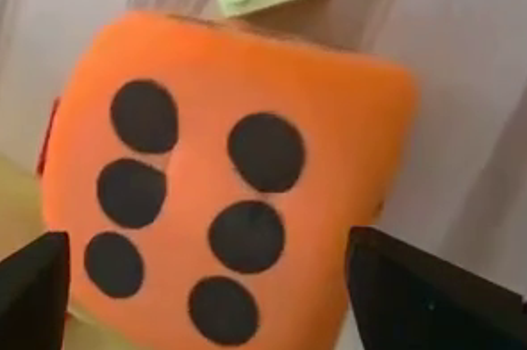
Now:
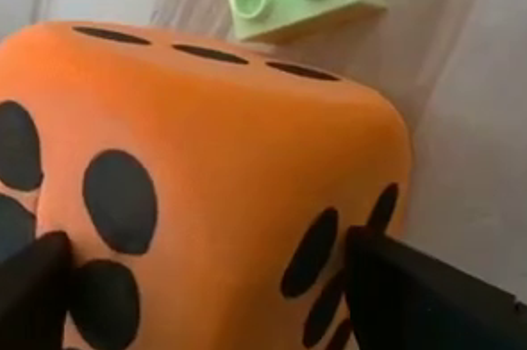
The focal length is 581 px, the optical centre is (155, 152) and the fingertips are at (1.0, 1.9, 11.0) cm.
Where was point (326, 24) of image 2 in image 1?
[290, 4]
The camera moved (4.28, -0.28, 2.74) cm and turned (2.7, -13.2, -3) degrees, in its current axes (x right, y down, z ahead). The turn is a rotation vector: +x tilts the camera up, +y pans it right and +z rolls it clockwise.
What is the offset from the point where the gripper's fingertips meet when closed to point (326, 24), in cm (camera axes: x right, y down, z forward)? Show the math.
Same point in image 1: (290, 4)
Lens distortion: small
Corrected for the turn = (290, 4) rotated by (-2.7, 13.2, 3) degrees = (447, 33)
Shift in x = 447 - 326 = 121 px
Pixels from centre = 447 - 155 = 292 px
Depth = (focal length * move right - pixels from centre * move ahead) / shift = (581 * 4.28 - 292 * 2.74) / 121 = (2486.68 - 800.08) / 121 = 1686.6 / 121 = 13.9 cm
Right of the camera = (x - centre x) * depth / focal length = (326 - 155) * 13.9 / 581 = 4.1 cm
Down from the camera = (y - centre y) * depth / focal length = (24 - 152) * 13.9 / 581 = -3.1 cm
Offset = (right, down, depth) - fingertips = (4.1, -3.1, 13.9) - (1.0, 1.9, 11.0) = (3.1, -5.0, 2.9) cm
Between the fingers? no
